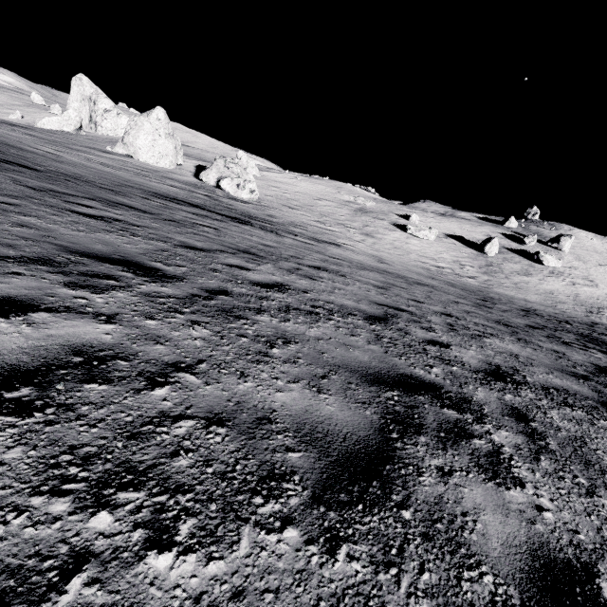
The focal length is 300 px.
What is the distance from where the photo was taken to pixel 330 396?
267cm

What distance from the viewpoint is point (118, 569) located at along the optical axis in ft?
3.61

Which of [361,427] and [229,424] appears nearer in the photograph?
[229,424]

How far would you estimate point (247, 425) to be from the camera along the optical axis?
2008 mm

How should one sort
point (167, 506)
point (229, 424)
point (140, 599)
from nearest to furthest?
1. point (140, 599)
2. point (167, 506)
3. point (229, 424)

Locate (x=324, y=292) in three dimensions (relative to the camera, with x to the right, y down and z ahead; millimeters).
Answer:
(462, -236, 6574)

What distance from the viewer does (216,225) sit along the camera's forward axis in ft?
37.0

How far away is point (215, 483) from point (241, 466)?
18cm

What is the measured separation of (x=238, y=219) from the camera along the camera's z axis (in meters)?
15.5

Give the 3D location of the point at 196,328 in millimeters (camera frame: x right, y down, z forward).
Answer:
(-1076, 253, 3061)

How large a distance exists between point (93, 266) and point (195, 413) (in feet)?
9.23

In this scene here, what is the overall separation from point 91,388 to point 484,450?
3073 mm

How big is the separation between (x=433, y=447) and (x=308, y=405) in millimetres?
1063

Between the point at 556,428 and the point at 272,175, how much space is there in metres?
46.3

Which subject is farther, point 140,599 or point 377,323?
point 377,323

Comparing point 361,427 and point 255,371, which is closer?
point 361,427

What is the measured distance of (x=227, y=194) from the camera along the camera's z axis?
956 inches

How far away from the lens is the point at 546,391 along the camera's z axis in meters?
4.89

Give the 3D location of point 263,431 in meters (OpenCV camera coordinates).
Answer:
(-0.27, 0.84, 2.01)

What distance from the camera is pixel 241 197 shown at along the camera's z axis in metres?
24.9

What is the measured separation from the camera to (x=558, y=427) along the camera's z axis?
364 centimetres

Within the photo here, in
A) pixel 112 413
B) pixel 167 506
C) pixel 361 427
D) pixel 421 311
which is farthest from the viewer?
pixel 421 311

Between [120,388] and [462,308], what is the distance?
449 inches
